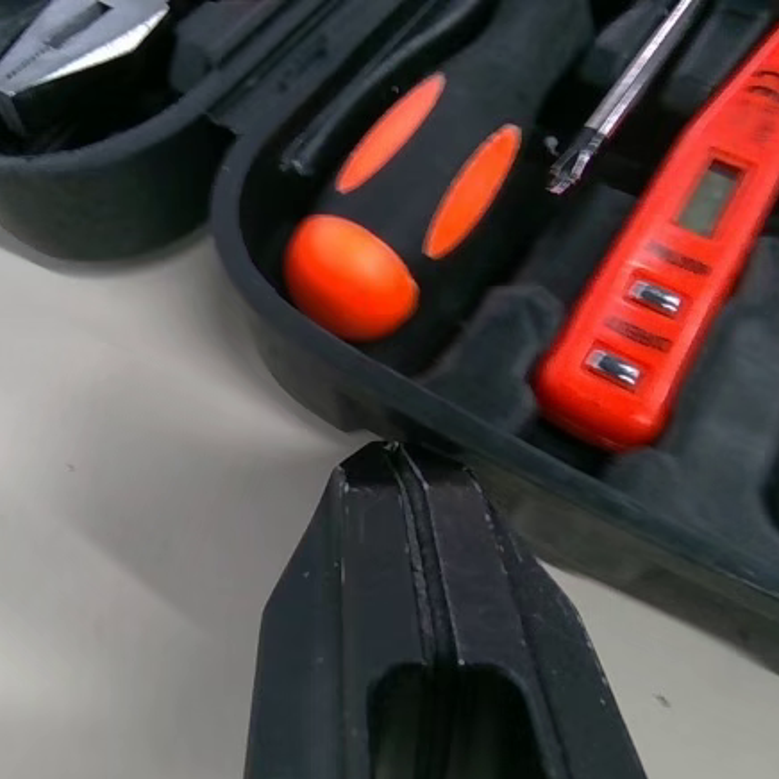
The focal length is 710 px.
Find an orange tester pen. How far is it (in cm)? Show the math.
Pixel: (676, 251)
Opposite edges: (646, 191), (753, 244)
Size in pixels = √((753 - 646)² + (244 - 191)²) = 119 px
Actual size ≈ 1.7 cm
Depth = focal length × actual size / size in pixels = 710 × 1.7 / 119 = 10.1 cm
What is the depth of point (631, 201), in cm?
11.3
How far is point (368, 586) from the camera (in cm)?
6.4
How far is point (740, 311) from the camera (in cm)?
9.8
